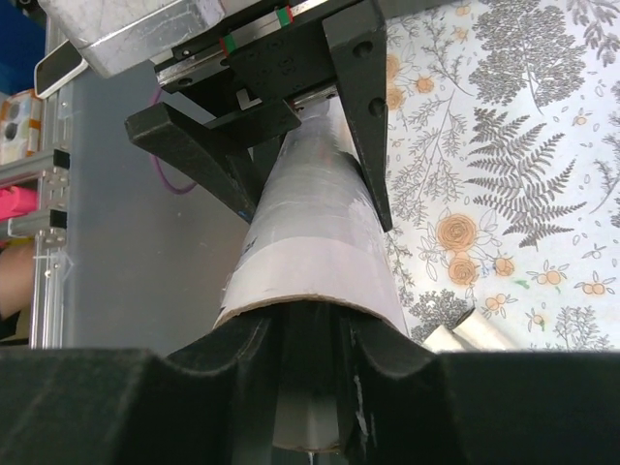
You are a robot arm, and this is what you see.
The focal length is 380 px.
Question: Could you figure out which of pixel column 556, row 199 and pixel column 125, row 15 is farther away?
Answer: pixel column 556, row 199

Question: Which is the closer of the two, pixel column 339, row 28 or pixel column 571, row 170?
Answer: pixel column 339, row 28

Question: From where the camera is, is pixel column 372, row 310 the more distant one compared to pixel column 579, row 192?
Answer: no

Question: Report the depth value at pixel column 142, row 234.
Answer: 58.0 centimetres

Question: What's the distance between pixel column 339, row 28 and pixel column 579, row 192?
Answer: 33.6 centimetres

